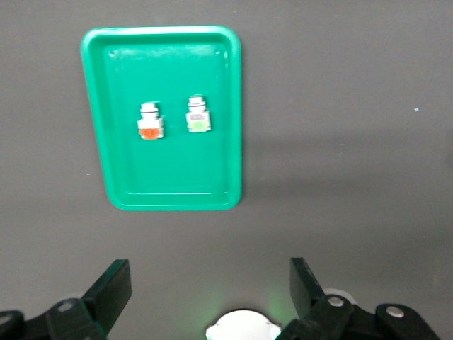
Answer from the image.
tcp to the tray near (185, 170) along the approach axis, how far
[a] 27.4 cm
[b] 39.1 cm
b
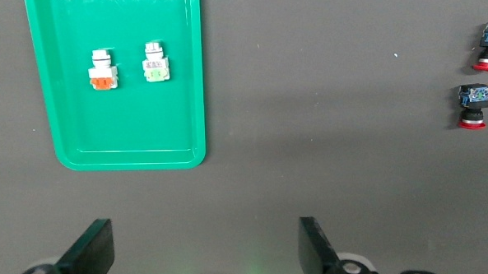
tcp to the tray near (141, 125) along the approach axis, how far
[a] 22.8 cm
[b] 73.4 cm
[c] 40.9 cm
c
